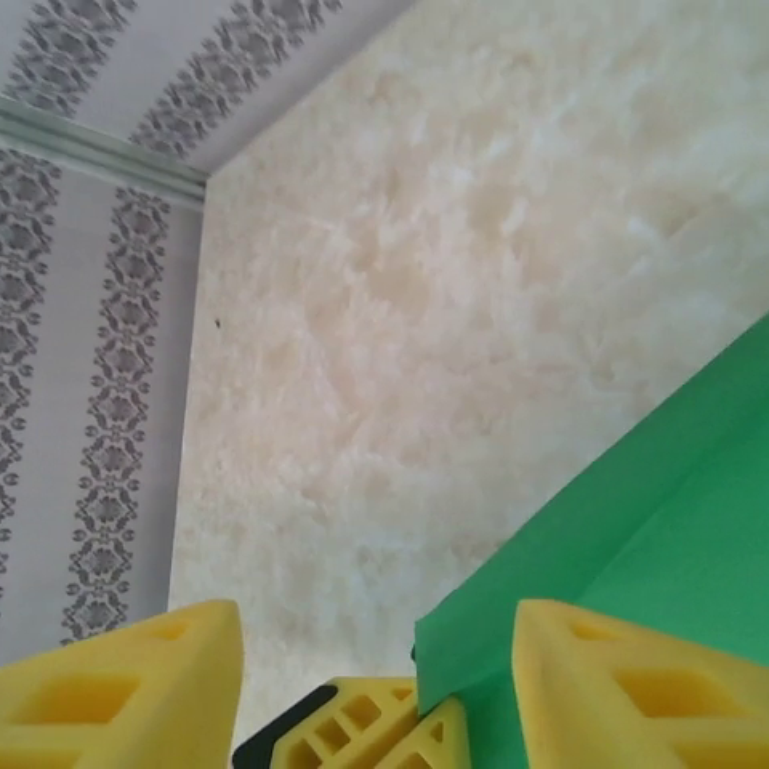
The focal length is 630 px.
So is the green paper at column 729, row 524 left of the fingers, or right of them?
That's right.

What forward distance along the gripper's pointing direction separates the fingertips from the green paper at column 729, row 524?
5.0 inches along the approach axis.

